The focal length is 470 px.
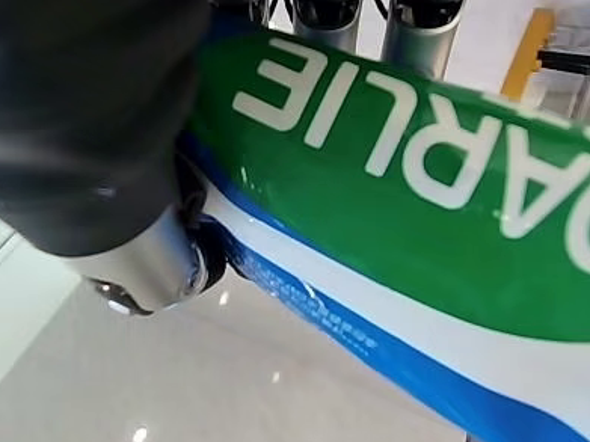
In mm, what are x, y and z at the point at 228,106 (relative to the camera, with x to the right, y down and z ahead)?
(-13, -22, 92)

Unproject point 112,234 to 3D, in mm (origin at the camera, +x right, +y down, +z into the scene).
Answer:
(-30, 2, 77)

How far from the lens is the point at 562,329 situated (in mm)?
70

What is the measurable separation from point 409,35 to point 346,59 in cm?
4.8

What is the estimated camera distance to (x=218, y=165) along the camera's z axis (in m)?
0.092

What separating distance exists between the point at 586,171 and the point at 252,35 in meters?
0.066

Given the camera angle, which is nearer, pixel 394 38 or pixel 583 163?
pixel 583 163

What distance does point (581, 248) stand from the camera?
0.071m

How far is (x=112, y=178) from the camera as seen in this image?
0.067 m

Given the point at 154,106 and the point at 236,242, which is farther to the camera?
the point at 236,242

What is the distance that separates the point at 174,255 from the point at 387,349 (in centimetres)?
4.4

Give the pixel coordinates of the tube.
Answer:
(470, 233)

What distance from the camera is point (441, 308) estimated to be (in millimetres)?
79

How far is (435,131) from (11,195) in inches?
2.68

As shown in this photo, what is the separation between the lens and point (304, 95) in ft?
0.297

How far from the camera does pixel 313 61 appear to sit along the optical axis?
9.4cm

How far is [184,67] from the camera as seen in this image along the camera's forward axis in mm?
71
